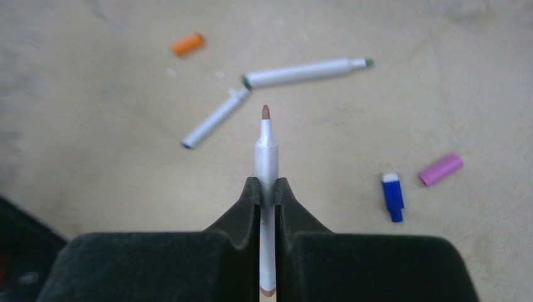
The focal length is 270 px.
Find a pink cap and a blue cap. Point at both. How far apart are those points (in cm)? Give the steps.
Pink cap: at (450, 163), depth ≈ 20.3 cm
Blue cap: at (391, 180), depth ≈ 21.1 cm
Offset in the image plane ≈ 4.4 cm
Depth offset = 21.1 - 20.3 = 0.8 cm
Straight-line distance = √(offset in the image plane² + depth offset²) = √(4.4² + 0.8²) = 4.5 cm
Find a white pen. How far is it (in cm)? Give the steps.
Position in the image: (317, 70)
Edges: (243, 82), (372, 62)
Span in the image = √((372 - 243)² + (82 - 62)²) = 131 px
Physical span ≈ 11.1 cm
Depth = focal length · physical span / span in the image = 270 · 11.1 / 131 = 22.9 cm
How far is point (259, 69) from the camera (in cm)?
25.0
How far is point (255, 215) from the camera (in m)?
0.093
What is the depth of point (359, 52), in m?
0.226
